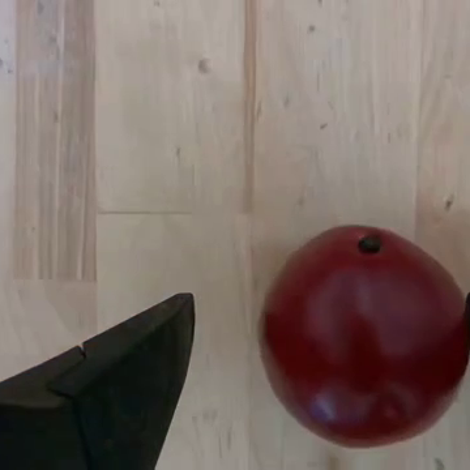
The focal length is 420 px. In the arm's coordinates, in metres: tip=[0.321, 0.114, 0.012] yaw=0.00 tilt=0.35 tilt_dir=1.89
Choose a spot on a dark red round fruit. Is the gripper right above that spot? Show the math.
Dark red round fruit: pixel (364, 336)
Spot straight below the gripper: (329, 309)
Error right in the picture ≈ 0.007 m
Error up in the picture ≈ -0.001 m
Picture right, in the arm's axes = (cos(yaw), sin(yaw)) = (cos(0.00), sin(0.00)) = (1.000, 0.000)
Picture up, in the arm's axes = (-sin(yaw), cos(yaw)) = (0.000, 1.000)
Move = error right × picture right + error up × picture up = 0.007 × (1.000, 0.000) + (-0.001) × (0.000, 1.000) = (0.007, -0.001) m
New position = tip + move = (0.321, 0.114) + (0.007, -0.001) = (0.328, 0.113) m
Distance to move = √(0.007² + (-0.001)²) = 0.007 m
Lined up (within 0.02 m)? 0.007 < 0.02, so yes
